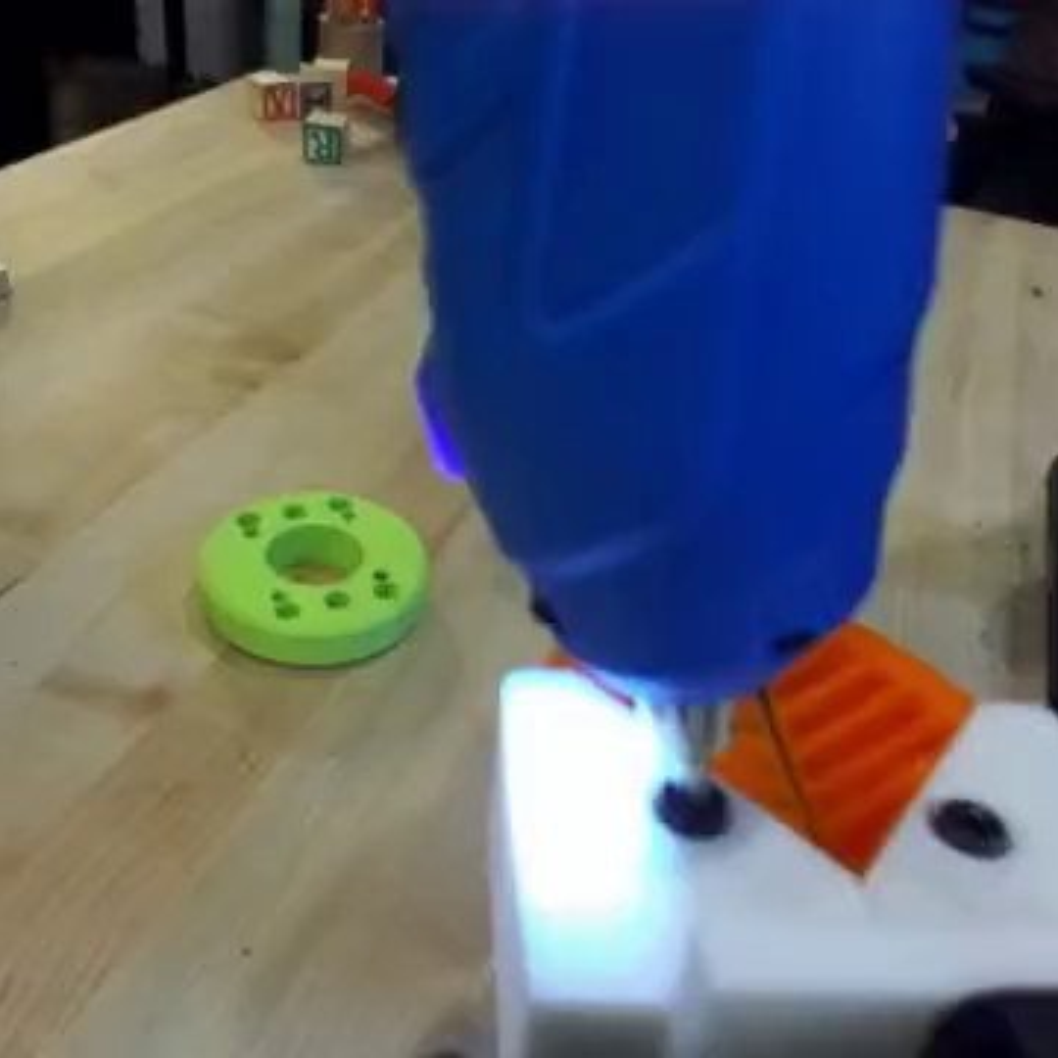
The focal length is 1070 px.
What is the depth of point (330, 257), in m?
0.687
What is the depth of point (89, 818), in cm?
33.5
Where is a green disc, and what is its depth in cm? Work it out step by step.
Location: (310, 568)
Edges: (201, 578), (427, 578)
Span in the image = 427 - 201 = 226 px
Physical span ≈ 8.5 cm
Distance from the camera = focal length · physical span / span in the image = 1070 · 8.5 / 226 = 40.2 cm
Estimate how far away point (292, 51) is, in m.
0.930
